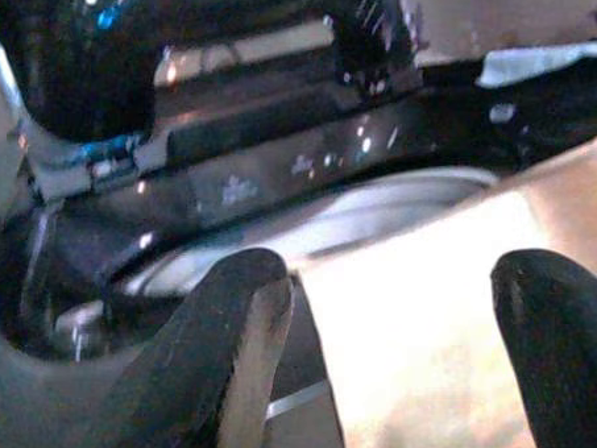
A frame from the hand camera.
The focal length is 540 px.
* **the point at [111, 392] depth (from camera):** 6.7 cm.
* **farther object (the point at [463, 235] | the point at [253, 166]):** The point at [253, 166].
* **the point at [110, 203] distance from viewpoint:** 51.0 cm.
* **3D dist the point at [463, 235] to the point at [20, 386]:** 20.6 cm.
